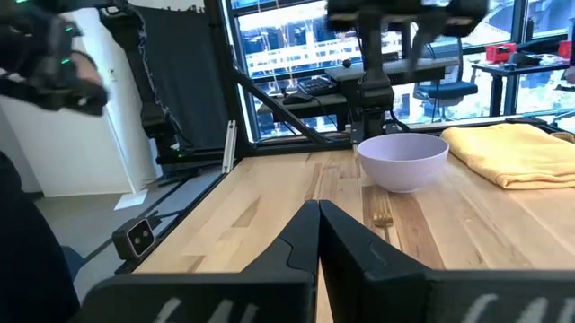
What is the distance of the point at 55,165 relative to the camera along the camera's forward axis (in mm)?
2869

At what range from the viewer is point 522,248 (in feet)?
1.113

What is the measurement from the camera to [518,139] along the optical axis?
60.2 centimetres

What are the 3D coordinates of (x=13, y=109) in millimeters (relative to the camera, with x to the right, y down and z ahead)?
(-2587, -500, 2680)

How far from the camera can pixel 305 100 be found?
1214 mm

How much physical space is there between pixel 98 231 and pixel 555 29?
477.1cm

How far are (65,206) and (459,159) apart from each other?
3424mm

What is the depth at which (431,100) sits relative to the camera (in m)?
3.264

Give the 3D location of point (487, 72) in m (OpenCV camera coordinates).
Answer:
(1.685, -0.781, 2.487)

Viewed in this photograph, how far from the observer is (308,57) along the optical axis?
3.386 meters

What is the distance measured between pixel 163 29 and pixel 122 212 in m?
1.809

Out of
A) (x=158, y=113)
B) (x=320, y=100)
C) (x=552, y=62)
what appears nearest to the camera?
(x=158, y=113)

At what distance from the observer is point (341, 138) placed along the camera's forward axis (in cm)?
79.3

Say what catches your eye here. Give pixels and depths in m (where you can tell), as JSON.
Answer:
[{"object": "yellow cloth", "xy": [512, 153], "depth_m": 0.556}, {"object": "lavender bowl", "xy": [402, 159]}]

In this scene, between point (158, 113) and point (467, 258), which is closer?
point (467, 258)

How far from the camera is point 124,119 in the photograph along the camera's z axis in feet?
9.164

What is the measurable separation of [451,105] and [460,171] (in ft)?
10.357
